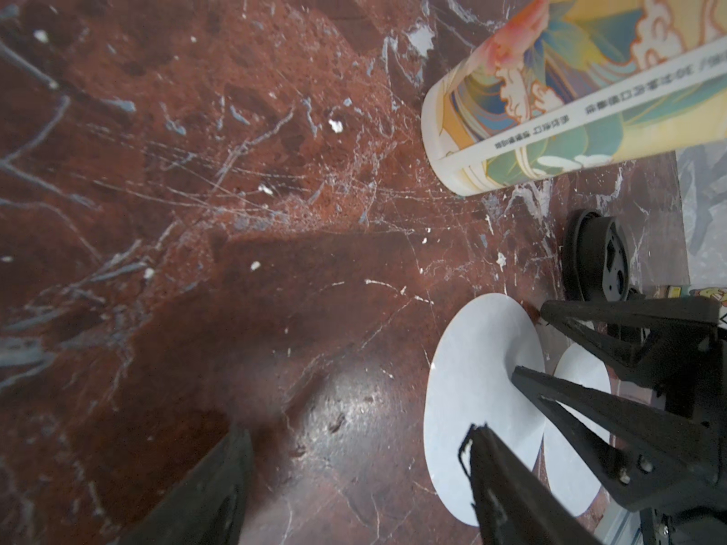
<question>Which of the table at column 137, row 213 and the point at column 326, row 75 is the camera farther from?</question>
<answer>the point at column 326, row 75</answer>
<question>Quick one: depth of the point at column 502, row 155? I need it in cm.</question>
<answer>about 13.2 centimeters</answer>
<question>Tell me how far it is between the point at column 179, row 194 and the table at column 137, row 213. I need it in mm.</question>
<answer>about 12 millimeters</answer>
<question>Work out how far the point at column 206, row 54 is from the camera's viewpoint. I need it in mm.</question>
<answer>about 100 millimeters</answer>
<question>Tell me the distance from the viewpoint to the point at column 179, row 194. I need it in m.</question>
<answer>about 0.094 meters</answer>
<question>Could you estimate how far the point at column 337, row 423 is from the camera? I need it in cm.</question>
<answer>about 12.2 centimeters</answer>
